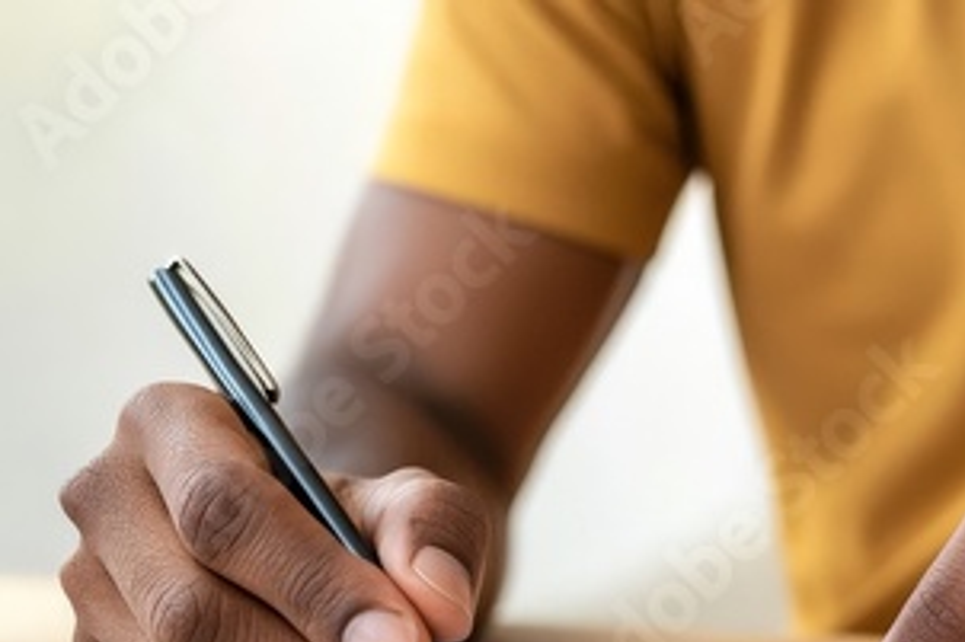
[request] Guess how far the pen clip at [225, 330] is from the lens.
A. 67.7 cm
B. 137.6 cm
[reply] A
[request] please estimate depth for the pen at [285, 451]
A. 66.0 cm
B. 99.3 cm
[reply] A
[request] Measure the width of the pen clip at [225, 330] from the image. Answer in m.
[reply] 0.005 m
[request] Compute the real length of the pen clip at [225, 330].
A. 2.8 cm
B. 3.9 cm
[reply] B
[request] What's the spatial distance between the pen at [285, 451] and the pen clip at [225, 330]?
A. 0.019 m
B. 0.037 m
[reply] B
